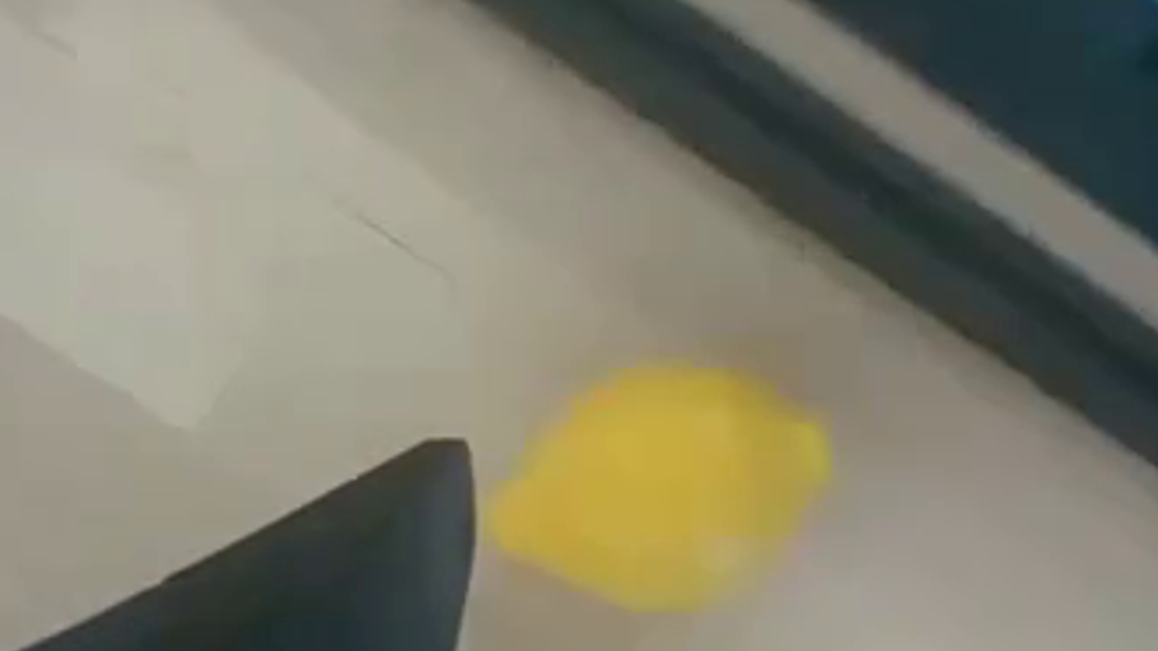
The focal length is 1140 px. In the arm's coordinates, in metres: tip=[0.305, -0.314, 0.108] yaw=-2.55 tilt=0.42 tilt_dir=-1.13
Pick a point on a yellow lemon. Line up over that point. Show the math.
Yellow lemon: at (662, 484)
Going straight down, the gripper lands at: (759, 449)
Error right in the image ≈ -0.019 m
Error up in the image ≈ -0.007 m
Image right, in the arm's axes = (cos(yaw), sin(yaw)) = (cos(-2.55), sin(-2.55)) = (-0.830, -0.558)
Image up, in the arm's axes = (-sin(yaw), cos(yaw)) = (0.558, -0.830)
Move = error right × image right + error up × image up = -0.019 × (-0.830, -0.558) + (-0.007) × (0.558, -0.830) = (0.012, 0.016) m
Target = tip + move = (0.305, -0.314) + (0.012, 0.016) = (0.317, -0.298) m
Distance to move = √(0.012² + 0.016²) = 0.02000 m
Already lined up (within 0.02 m)? 0.02000 ≥ 0.02, so no
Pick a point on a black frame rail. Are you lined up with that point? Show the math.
Black frame rail: at (785, 152)
Going straight down, the gripper lands at: (759, 449)
Error right in the image ≈ 0.004 m
Error up in the image ≈ 0.058 m
Image right, in the arm's axes = (cos(yaw), sin(yaw)) = (cos(-2.55), sin(-2.55)) = (-0.830, -0.558)
Image up, in the arm's axes = (-sin(yaw), cos(yaw)) = (0.558, -0.830)
Move = error right × image right + error up × image up = 0.004 × (-0.830, -0.558) + 0.058 × (0.558, -0.830) = (0.029, -0.050) m
Target = tip + move = (0.305, -0.314) + (0.029, -0.050) = (0.334, -0.364) m
Distance to move = √(0.029² + (-0.050)²) = 0.058 m
Lined up (within 0.02 m)? 0.058 ≥ 0.02, so no
